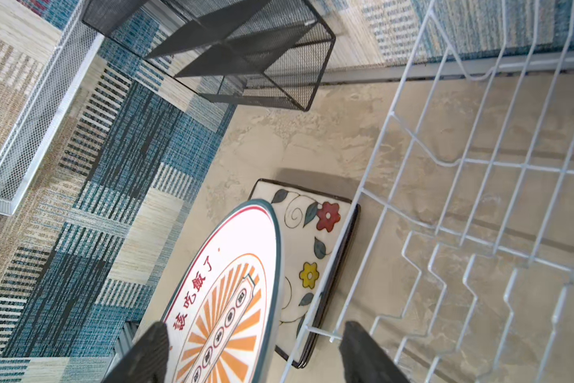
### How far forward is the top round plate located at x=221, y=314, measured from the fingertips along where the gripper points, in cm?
~6.9 cm

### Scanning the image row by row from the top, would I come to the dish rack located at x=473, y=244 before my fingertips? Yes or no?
yes

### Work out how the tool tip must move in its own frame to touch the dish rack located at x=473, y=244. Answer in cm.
23.7 cm right, then 9.6 cm down, then 17.6 cm forward

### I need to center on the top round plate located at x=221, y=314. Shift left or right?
left

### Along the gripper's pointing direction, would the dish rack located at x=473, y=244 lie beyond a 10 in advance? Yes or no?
no

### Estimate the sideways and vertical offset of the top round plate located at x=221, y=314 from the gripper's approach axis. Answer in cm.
2.5 cm left, then 7.1 cm down

